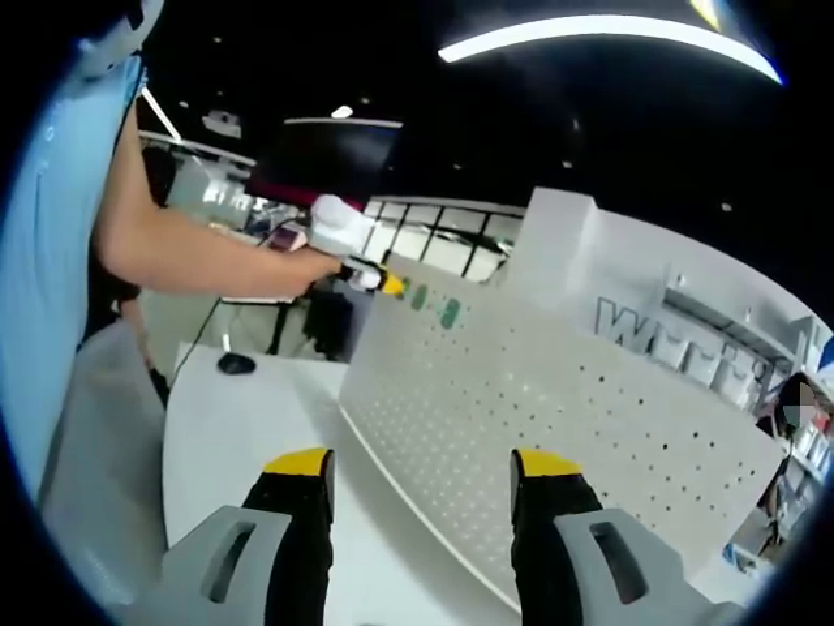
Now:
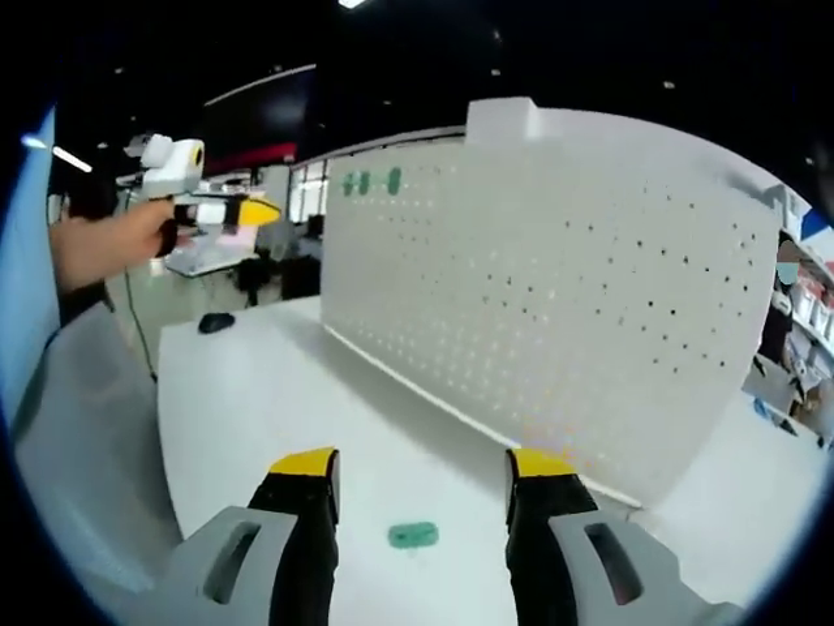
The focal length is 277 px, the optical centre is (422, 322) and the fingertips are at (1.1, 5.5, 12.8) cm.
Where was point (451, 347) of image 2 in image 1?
[451, 466]
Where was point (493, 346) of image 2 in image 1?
[490, 476]
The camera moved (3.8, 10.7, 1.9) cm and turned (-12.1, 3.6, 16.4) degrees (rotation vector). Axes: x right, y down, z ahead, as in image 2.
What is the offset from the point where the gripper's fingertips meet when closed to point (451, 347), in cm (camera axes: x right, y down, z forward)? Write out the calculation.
Same point in image 1: (451, 466)
Lens distortion: too large to triangulate
Depth ≈ 36.6 cm
Right of the camera = (x - centre x) × depth / focal length = (451 - 422) × 36.6 / 277 = 3.8 cm
Down from the camera = (y - centre y) × depth / focal length = (347 - 322) × 36.6 / 277 = 3.3 cm
Offset = (right, down, depth) - fingertips = (3.8, 3.3, 36.6) - (1.1, 5.5, 12.8) = (2.7, -2.2, 23.8) cm
Between the fingers? no
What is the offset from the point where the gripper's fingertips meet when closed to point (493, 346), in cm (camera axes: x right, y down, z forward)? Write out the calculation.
Same point in image 1: (490, 476)
Lens distortion: too large to triangulate
Depth ≈ 32.3 cm
Right of the camera ≈ 8.5 cm
Down from the camera ≈ 2.8 cm
Offset = (right, down, depth) - fingertips = (8.5, 2.8, 32.3) - (1.1, 5.5, 12.8) = (7.4, -2.7, 19.5) cm
Between the fingers? no
